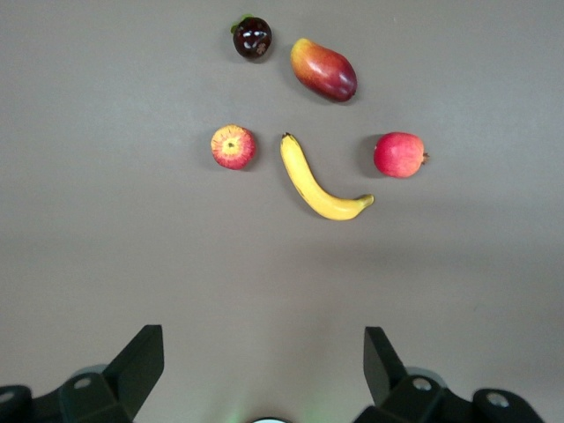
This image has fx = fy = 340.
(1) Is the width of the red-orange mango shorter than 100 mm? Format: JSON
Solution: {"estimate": true}
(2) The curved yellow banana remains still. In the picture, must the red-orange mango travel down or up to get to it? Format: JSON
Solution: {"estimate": "down"}
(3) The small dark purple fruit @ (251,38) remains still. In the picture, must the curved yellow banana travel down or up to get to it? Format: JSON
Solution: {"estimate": "up"}
